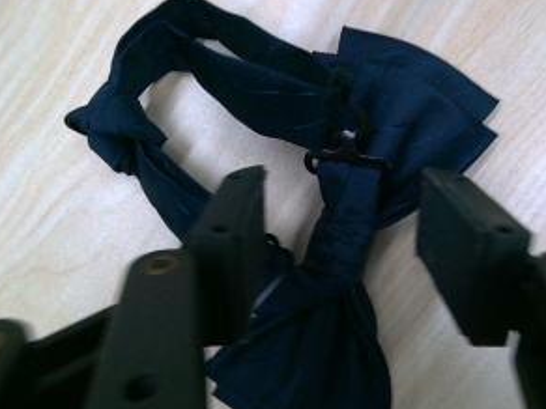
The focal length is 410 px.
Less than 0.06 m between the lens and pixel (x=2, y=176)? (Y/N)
N
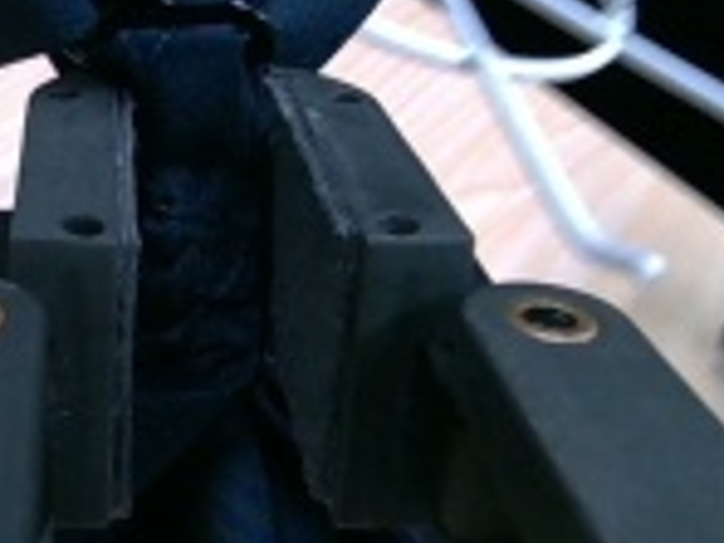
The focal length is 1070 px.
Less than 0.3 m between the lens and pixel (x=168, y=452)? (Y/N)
Y
